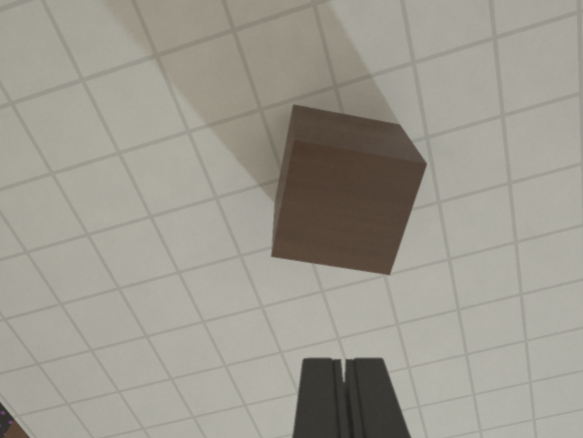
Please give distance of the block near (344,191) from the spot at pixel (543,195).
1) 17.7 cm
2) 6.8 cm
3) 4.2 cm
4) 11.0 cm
4
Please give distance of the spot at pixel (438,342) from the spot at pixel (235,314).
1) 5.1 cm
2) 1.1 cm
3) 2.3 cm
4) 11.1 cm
4
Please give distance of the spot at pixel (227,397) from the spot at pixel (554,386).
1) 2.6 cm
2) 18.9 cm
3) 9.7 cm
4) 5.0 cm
2
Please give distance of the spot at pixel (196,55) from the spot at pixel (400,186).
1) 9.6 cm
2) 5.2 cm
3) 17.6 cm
1
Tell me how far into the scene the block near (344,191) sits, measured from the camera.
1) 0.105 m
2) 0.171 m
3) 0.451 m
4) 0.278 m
2
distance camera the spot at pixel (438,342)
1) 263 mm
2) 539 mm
1
